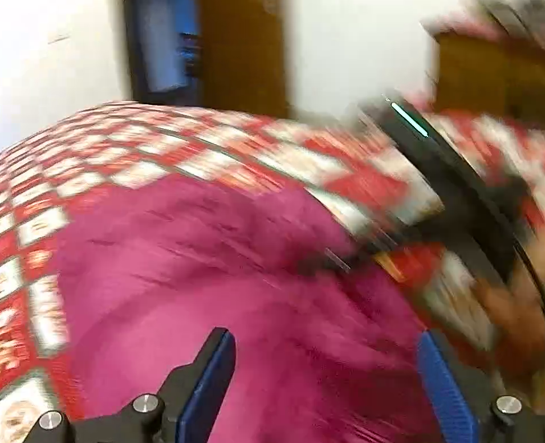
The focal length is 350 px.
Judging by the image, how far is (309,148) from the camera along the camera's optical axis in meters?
0.556

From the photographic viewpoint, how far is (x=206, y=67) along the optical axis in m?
2.643

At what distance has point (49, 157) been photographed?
75.6 centimetres

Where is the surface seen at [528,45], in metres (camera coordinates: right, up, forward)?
(0.819, 0.617, 0.831)

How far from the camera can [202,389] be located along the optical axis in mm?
91

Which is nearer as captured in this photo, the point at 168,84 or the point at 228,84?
the point at 228,84

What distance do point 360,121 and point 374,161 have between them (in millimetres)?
1502

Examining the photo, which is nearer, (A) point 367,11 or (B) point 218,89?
(A) point 367,11

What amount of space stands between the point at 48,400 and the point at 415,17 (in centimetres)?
194.5

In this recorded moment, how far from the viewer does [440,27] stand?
1.019 m

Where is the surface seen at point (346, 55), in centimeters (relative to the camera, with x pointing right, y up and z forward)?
(41.0, 100.5, 190.5)

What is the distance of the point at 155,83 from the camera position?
3758 mm

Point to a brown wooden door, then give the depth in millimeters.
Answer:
(242, 4), 2113 millimeters

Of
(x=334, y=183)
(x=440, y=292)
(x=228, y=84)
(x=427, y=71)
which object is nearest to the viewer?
(x=440, y=292)

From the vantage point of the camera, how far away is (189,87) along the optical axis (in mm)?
3816

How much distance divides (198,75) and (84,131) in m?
2.102

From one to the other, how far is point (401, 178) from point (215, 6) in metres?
2.469

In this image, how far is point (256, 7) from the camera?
2.061m
